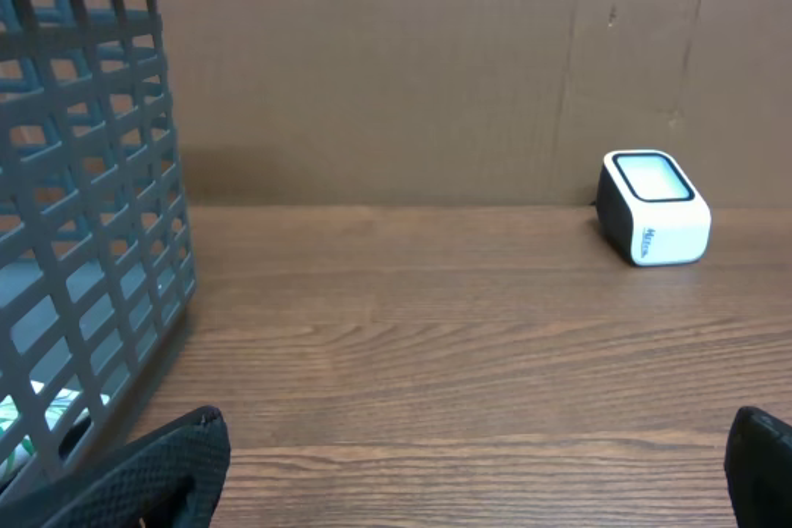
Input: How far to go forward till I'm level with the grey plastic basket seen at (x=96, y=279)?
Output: Approx. 6.0 inches.
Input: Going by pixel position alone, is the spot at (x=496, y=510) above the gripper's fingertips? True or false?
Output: False.
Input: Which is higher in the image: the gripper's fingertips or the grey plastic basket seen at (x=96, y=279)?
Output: The grey plastic basket seen at (x=96, y=279).
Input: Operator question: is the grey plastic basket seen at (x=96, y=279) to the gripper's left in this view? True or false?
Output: True.
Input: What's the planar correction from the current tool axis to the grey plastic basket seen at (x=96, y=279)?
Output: 7.8 inches to the left and 1.8 inches down.
